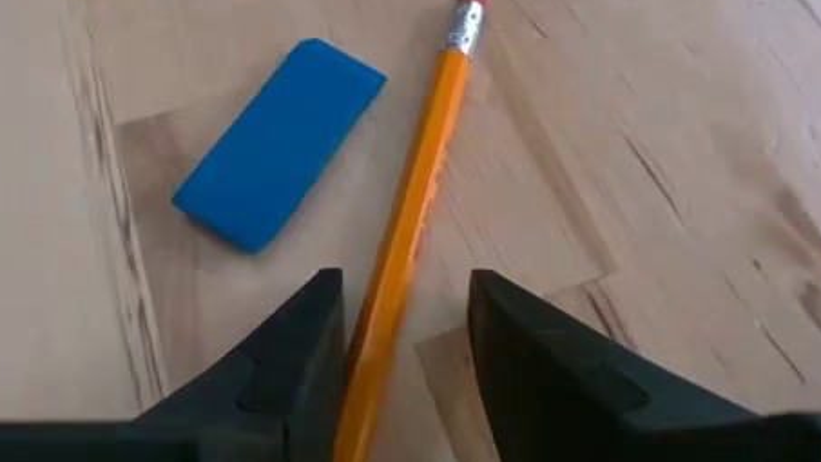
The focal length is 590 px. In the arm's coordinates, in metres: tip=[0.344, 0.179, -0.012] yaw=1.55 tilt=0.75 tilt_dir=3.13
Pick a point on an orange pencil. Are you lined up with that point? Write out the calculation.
Orange pencil: pixel (412, 200)
Going straight down, the gripper lands at: (415, 289)
Offset right in the picture ~ 0.000 m
Offset up in the picture ~ 0.016 m
Picture right, in the arm's axes = (cos(yaw), sin(yaw)) = (cos(1.55), sin(1.55)) = (0.021, 1.000)
Picture up, in the arm's axes = (-sin(yaw), cos(yaw)) = (-1.000, 0.021)
Move = offset right * picture right + offset up * picture up = 0.000 * (0.021, 1.000) + 0.016 * (-1.000, 0.021) = (-0.016, 0.000) m
Target = tip + move = (0.344, 0.179) + (-0.016, 0.000) = (0.328, 0.179) m
Distance to move = sqrt((-0.016)**2 + 0.000**2) = 0.016 m
Lined up (within 0.02 m)? 0.016 < 0.02, so yes
